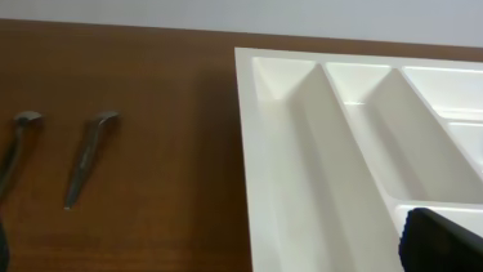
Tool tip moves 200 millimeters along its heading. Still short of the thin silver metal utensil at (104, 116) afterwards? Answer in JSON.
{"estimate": true}

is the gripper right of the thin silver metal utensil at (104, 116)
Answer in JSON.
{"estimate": true}

